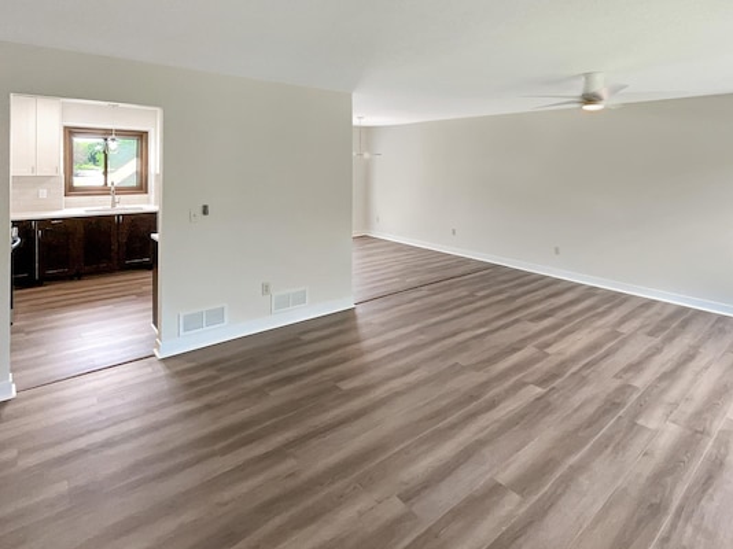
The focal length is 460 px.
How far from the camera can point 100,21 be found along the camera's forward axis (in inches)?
104

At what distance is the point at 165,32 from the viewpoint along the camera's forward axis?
2.84 m

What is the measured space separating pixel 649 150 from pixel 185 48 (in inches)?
207

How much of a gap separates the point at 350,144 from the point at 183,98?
5.86 ft

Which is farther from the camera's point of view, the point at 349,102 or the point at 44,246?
the point at 44,246

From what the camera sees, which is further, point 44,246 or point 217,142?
point 44,246

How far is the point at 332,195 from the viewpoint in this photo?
4985 millimetres

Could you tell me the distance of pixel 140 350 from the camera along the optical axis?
4193 millimetres

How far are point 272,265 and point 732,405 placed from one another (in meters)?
3.95

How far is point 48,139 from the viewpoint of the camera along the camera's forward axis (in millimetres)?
6370

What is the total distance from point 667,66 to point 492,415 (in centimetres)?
307

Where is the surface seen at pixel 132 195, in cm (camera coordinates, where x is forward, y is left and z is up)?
(744, 367, 126)

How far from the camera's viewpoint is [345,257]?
5.24m

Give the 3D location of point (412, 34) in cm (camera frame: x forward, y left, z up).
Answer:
(278, -29, 150)

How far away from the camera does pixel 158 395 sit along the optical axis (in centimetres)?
338

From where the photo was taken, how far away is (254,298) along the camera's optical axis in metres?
4.58

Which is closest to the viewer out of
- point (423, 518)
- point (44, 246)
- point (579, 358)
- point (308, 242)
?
point (423, 518)

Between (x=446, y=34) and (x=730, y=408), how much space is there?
3173mm

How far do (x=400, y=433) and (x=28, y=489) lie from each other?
1931mm

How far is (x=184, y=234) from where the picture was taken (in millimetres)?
4038

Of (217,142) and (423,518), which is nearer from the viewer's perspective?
(423,518)

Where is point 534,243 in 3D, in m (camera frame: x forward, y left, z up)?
(7.00, -2.63, 0.49)

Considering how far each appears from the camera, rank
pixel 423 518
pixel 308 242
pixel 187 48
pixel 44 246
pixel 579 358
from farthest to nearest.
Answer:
pixel 44 246 → pixel 308 242 → pixel 579 358 → pixel 187 48 → pixel 423 518
